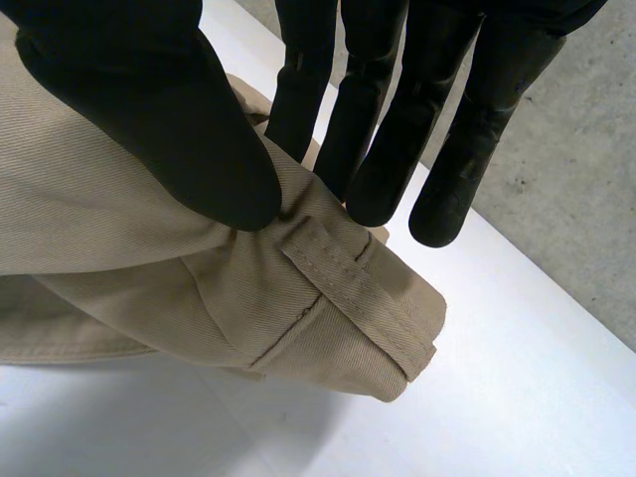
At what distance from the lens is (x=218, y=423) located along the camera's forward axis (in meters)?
0.169

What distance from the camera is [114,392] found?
0.518 ft

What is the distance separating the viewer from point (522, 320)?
0.415 metres

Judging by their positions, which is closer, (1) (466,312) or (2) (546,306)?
(1) (466,312)

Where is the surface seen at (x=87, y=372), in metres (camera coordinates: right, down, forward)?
(-0.092, 0.056, 0.158)

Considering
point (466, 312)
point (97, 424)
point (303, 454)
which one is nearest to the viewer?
point (97, 424)

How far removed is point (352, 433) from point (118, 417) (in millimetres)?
112

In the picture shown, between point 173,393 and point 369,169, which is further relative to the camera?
point 173,393

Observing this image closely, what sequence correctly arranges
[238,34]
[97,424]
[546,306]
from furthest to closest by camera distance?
[238,34], [546,306], [97,424]

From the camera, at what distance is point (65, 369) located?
15.5cm

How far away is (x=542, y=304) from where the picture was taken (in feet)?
1.590

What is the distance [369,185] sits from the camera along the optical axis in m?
0.123

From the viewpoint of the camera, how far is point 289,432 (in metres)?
0.184

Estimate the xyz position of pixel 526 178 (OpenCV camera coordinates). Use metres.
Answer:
(0.312, -0.084, 0.574)

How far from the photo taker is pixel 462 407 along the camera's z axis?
0.260m

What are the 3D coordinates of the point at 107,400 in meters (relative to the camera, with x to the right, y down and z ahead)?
(-0.082, 0.066, 0.154)

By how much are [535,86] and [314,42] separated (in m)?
0.526

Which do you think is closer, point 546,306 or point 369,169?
point 369,169

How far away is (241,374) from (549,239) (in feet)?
1.791

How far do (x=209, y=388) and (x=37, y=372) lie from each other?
68 mm

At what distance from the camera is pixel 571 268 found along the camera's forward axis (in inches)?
22.35

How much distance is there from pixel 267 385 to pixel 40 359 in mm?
98

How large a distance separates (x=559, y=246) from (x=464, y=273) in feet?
0.820
